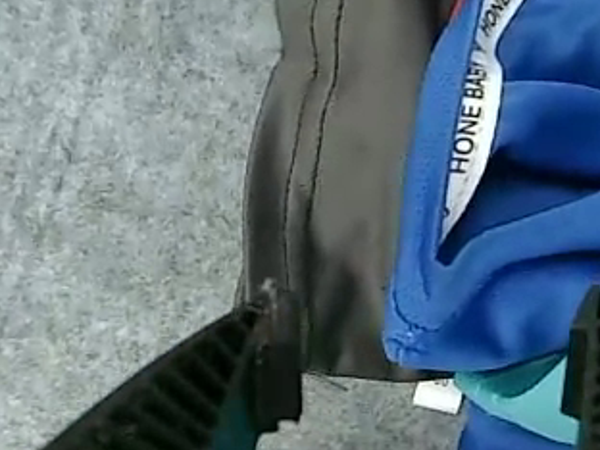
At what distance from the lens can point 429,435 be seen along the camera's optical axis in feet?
0.859

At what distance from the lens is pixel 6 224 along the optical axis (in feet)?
0.785

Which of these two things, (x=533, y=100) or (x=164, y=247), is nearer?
(x=533, y=100)

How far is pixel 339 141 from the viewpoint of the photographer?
21.2 centimetres

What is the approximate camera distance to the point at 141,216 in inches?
9.37

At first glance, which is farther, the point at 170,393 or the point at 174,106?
the point at 174,106

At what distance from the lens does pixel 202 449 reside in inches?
3.93

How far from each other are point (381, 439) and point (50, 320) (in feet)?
0.333

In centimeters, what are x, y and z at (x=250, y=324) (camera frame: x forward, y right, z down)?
(12.3, -0.7, 1.4)

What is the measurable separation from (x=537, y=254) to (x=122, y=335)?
12.5cm

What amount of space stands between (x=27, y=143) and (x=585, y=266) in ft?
0.468

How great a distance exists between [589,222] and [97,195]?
0.128 m

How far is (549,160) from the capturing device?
0.598 feet

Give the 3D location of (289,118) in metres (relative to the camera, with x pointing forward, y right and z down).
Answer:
(0.219, -0.003, -0.027)

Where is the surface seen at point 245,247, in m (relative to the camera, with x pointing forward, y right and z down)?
(0.234, -0.015, 0.006)

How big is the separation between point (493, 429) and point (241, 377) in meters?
0.149

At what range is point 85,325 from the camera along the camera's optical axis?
0.250 meters

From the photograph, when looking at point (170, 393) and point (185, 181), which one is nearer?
point (170, 393)

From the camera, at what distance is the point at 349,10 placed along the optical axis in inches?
7.80

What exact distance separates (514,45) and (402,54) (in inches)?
0.99

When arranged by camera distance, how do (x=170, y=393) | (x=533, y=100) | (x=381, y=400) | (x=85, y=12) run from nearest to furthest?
(x=170, y=393)
(x=533, y=100)
(x=85, y=12)
(x=381, y=400)

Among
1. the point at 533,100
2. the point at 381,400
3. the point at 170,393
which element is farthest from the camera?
the point at 381,400

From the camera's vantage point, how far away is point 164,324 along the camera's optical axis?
249 mm
